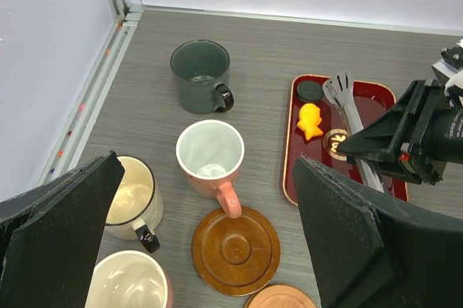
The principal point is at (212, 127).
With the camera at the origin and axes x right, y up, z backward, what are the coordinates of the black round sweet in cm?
(16.3, 5.8, -53.1)
